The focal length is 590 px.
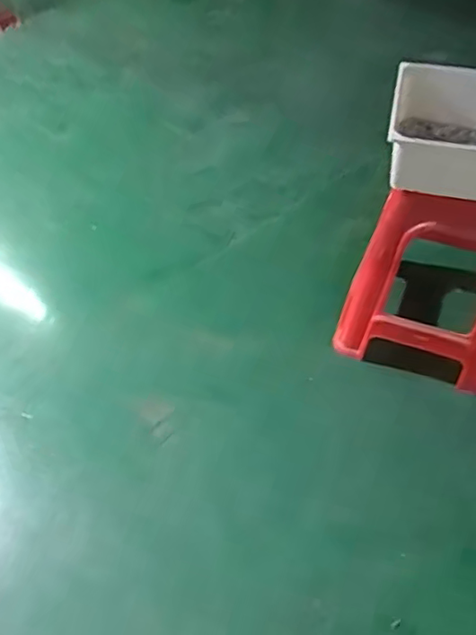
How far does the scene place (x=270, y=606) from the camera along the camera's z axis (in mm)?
1141

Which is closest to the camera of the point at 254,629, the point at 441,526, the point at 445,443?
the point at 254,629

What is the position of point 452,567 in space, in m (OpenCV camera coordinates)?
(0.436, 0.509, 1.159)

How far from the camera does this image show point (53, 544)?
1212mm

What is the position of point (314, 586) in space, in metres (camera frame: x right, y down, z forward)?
(0.159, 0.560, 1.169)

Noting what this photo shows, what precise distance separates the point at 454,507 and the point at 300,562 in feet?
1.18

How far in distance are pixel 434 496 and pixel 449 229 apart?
575 millimetres

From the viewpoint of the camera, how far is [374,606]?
1124 mm

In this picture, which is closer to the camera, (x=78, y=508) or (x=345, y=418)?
(x=78, y=508)

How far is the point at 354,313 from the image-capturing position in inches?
58.05

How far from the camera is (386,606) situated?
3.675 ft

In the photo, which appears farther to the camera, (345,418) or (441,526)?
(345,418)

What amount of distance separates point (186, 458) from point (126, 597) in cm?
33.9

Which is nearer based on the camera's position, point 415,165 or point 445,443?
point 415,165

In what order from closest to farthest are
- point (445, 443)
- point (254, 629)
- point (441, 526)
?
point (254, 629)
point (441, 526)
point (445, 443)

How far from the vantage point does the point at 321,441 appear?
4.500ft

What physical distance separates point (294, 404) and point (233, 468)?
0.717 ft

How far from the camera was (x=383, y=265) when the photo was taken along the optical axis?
1.37 meters

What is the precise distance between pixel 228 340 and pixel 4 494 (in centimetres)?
66.9

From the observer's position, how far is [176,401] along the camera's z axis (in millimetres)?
1432

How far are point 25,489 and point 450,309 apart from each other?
1198 millimetres

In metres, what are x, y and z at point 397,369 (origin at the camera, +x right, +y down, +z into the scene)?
(0.406, 0.137, 1.499)

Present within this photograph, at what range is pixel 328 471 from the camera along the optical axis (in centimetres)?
133.2
